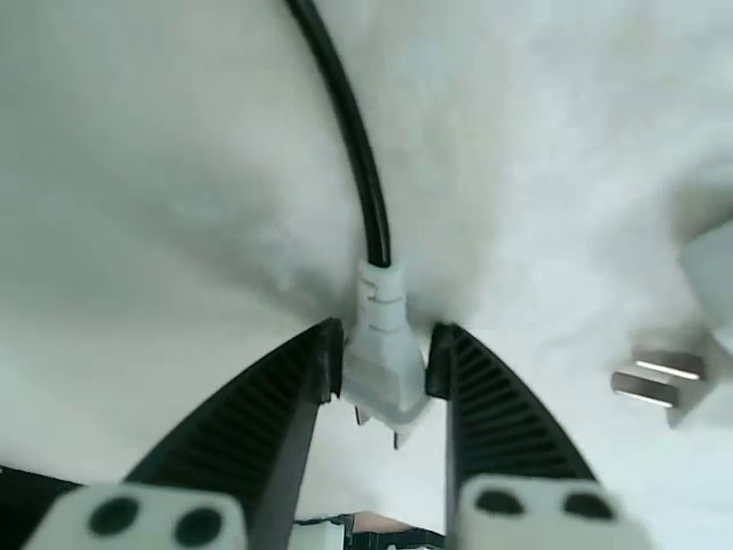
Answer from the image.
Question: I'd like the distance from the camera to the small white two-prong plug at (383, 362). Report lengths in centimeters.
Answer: 11.6 centimeters

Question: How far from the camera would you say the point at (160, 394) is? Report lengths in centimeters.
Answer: 14.5 centimeters

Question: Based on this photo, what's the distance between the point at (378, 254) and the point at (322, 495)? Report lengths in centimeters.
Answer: 13.7 centimeters

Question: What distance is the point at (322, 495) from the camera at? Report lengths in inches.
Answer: 7.9 inches

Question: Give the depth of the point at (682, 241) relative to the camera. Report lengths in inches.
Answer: 3.8 inches

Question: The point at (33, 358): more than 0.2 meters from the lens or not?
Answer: no

